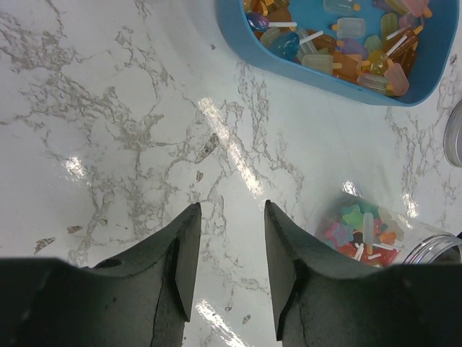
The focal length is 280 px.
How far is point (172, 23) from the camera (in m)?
0.183
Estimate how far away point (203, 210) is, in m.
0.223
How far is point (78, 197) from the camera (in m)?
0.185
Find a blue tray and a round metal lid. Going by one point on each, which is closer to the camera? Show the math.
Blue tray: at (308, 14), depth ≈ 21.2 cm
Round metal lid: at (450, 131), depth ≈ 31.2 cm
Compare the depths: 21.2 < 31.2
Answer: blue tray
